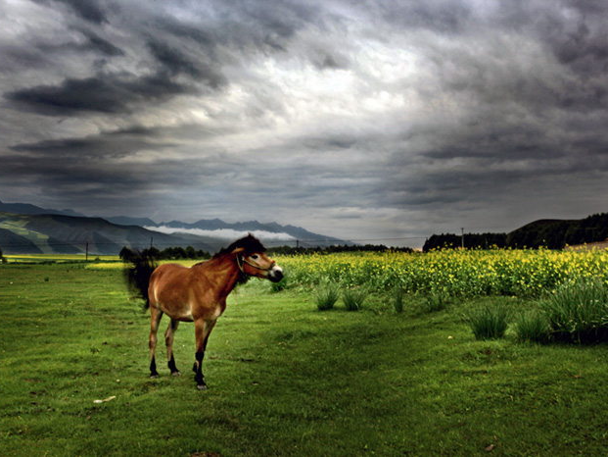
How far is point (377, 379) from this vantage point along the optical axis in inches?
310

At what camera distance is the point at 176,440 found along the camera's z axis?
4.87 meters

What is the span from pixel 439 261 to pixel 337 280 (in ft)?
15.2

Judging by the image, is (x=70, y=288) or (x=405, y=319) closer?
(x=405, y=319)

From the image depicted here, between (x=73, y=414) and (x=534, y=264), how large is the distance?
13.6 m

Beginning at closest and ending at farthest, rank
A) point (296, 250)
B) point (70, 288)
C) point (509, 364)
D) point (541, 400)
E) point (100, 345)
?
point (541, 400) → point (509, 364) → point (100, 345) → point (70, 288) → point (296, 250)

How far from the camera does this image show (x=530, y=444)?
469 centimetres

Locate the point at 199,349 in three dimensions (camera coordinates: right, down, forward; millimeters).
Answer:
(-1446, 1673, 5980)

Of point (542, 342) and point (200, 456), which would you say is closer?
point (200, 456)

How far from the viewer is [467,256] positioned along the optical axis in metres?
18.0

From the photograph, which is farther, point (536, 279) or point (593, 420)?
point (536, 279)

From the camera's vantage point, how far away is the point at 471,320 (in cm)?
941

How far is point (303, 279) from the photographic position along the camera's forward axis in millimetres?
21827

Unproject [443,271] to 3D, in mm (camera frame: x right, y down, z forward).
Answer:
(5102, 1575, 15977)

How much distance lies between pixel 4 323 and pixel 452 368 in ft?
36.8

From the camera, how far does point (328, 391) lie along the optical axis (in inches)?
285

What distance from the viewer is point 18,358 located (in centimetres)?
828

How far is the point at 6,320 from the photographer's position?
11.8 metres

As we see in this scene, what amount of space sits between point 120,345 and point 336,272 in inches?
486

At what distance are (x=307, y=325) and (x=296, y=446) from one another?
7.25m

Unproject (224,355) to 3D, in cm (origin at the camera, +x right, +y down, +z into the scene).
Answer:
(-163, 261, 889)

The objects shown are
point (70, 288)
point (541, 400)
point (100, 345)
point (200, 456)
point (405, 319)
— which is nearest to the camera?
point (200, 456)

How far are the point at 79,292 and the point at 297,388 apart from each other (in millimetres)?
15178
